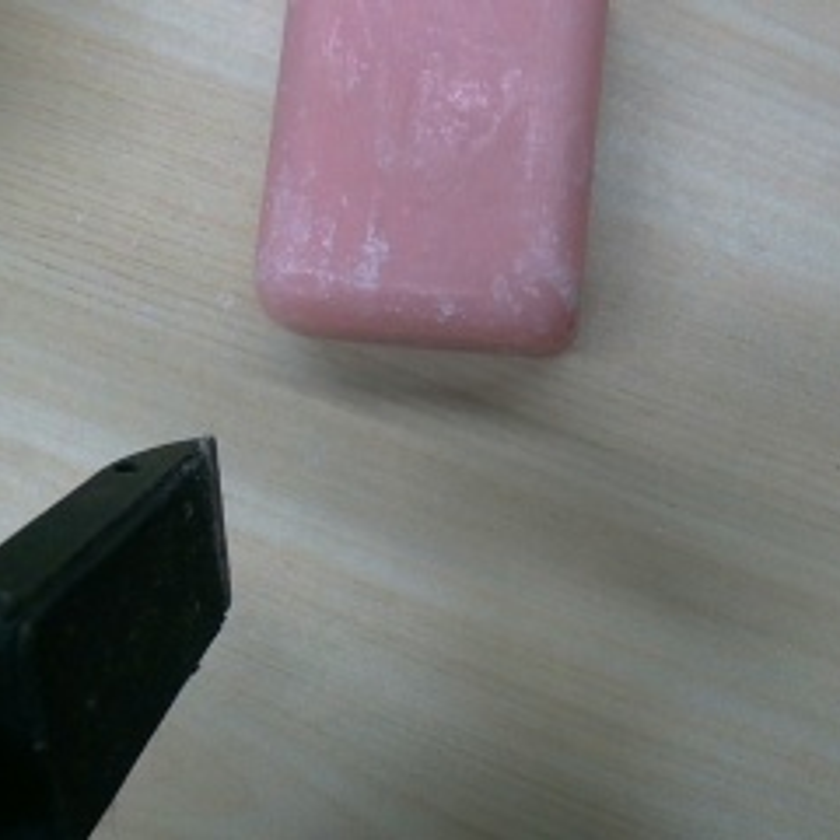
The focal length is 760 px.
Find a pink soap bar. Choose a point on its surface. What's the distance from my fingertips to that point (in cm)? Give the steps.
Where the fingertips would meet: at (566, 463), depth ≈ 11.2 cm
Pink soap bar: at (439, 96), depth ≈ 11.8 cm
Ahead = object depth - fingertip depth = 11.8 - 11.2 = 0.6 cm
Right of the fingertips ≈ -1.9 cm
Down from the fingertips ≈ -5.7 cm
Distance = √(ahead² + right² + down²) = √(0.6² + (-1.9)² + (-5.7)²) = 6.0 cm
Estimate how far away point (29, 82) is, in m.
0.152
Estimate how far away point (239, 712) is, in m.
0.146
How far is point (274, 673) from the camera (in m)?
0.146
